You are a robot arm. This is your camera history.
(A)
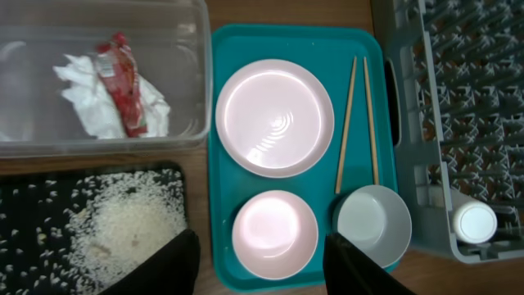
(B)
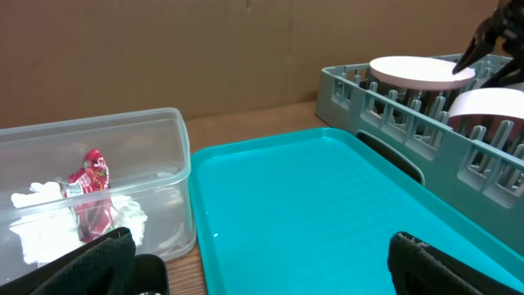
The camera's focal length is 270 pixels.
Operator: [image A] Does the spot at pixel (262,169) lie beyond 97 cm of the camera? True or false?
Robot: False.
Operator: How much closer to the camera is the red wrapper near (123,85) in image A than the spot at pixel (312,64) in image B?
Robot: 28.7 cm.
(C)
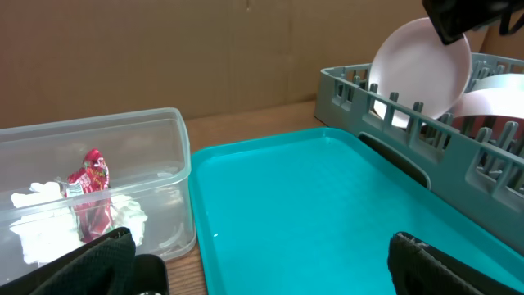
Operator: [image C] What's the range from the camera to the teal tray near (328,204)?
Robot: 35.5 cm.
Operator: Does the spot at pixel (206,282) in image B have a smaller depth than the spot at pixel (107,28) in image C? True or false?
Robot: True.
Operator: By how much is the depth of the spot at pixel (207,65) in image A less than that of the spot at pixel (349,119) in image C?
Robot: 17.8 cm.
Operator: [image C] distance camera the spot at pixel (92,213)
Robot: 23.3 cm.
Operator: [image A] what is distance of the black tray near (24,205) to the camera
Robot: 35.7 cm.
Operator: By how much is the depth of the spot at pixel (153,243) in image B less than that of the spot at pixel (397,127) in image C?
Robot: 13.4 cm.
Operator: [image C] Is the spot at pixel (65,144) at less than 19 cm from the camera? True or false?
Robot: False.
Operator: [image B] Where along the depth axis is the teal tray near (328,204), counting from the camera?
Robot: 35.5 cm.
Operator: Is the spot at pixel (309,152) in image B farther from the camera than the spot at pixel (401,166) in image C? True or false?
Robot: True.
